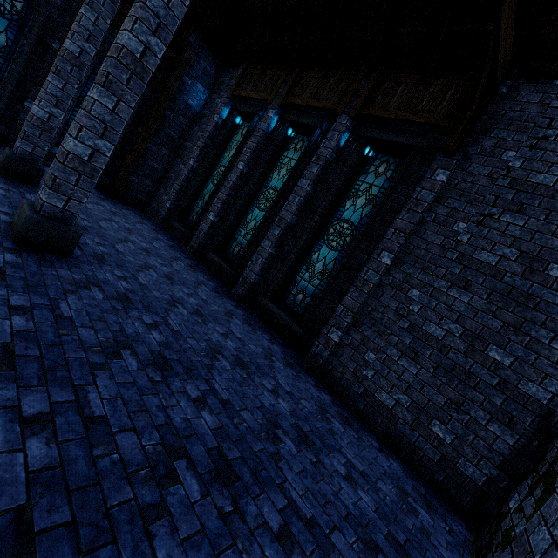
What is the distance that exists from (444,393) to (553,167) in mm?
4203

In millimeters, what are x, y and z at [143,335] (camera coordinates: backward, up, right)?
(-3773, -761, -1834)

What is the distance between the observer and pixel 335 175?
739 cm

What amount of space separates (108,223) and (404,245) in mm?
7576

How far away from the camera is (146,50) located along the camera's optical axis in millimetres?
3977

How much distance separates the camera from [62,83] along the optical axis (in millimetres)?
6391

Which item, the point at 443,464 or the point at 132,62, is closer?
the point at 132,62

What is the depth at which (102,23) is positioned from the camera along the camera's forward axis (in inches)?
250

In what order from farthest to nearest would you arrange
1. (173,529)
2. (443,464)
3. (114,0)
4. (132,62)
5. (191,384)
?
1. (114,0)
2. (443,464)
3. (132,62)
4. (191,384)
5. (173,529)

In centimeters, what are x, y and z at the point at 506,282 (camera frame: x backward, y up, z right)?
(-463, -5, 379)

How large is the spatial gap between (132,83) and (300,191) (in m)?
4.48

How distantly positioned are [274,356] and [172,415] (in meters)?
3.13

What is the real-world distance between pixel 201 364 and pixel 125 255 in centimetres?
361

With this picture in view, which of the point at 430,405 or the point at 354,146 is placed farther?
the point at 354,146

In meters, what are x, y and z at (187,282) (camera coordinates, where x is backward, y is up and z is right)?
(-6.87, -0.10, -2.27)

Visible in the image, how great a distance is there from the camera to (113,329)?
3.53 metres

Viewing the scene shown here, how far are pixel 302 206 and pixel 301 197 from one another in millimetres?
244

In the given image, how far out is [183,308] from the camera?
17.6 feet

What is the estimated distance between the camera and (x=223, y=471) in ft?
8.33

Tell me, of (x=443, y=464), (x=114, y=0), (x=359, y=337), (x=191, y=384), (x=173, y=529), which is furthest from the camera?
(x=114, y=0)

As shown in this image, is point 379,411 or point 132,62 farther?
point 379,411

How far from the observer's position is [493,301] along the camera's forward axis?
4664mm

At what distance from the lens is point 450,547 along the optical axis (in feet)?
11.1
